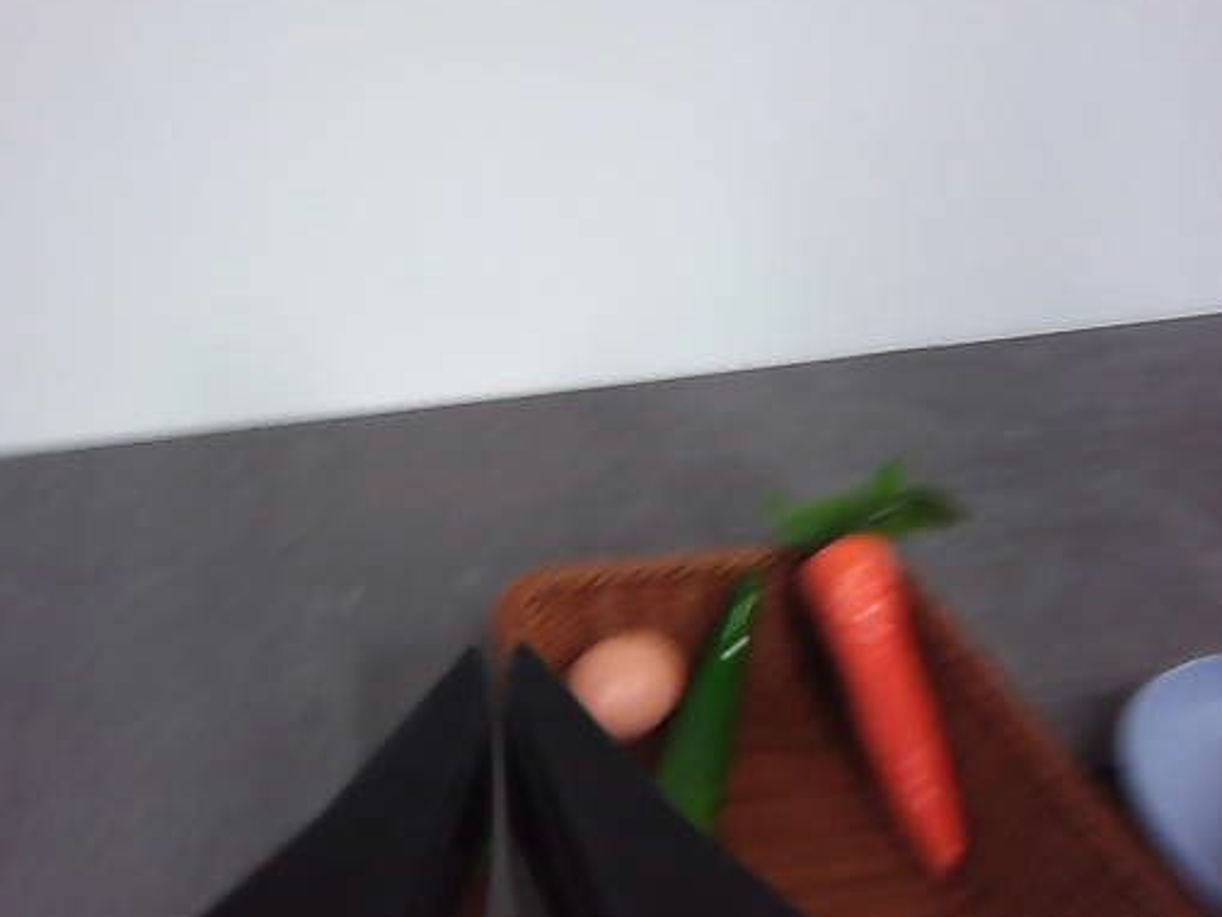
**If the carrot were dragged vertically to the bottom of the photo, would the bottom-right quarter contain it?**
yes

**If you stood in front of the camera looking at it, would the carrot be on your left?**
yes

